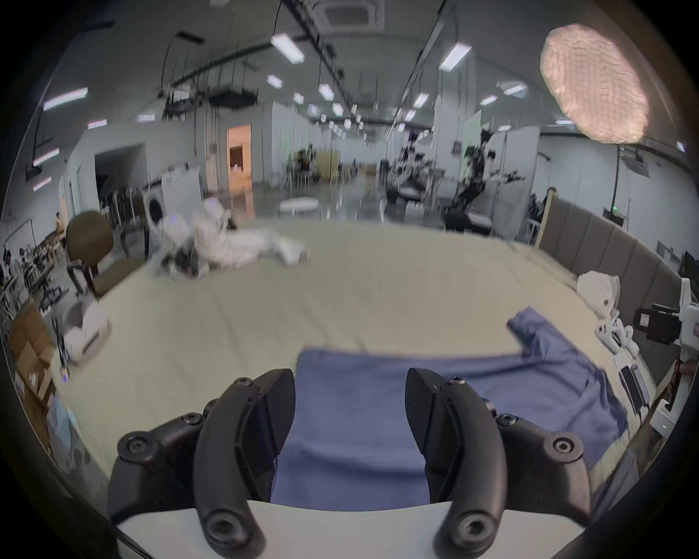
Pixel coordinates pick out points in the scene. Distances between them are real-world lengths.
Could you work out the distance between the spot at pixel (317, 365) and the spot at pixel (229, 250)?

478 millimeters.

How far is it from the spot at pixel (409, 366) over to the spot at pixel (257, 147)?

7432 millimeters.

the depth at the spot at pixel (366, 407)?

251 millimeters.

